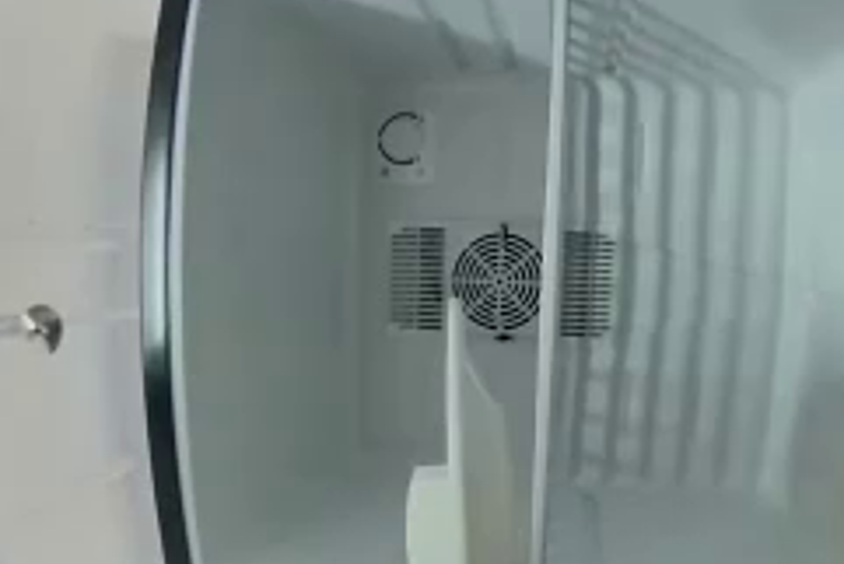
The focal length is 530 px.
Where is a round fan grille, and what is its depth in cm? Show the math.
Position in the image: (495, 278)
Edge pixels: (495, 232), (495, 331)
Span in pixels = 331 − 232 = 99 px
Actual span ≈ 8.5 cm
Depth = focal length × actual span / span in pixels = 530 × 8.5 / 99 = 45.5 cm
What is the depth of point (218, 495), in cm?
31.1
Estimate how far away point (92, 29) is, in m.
2.837
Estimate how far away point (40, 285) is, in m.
2.729
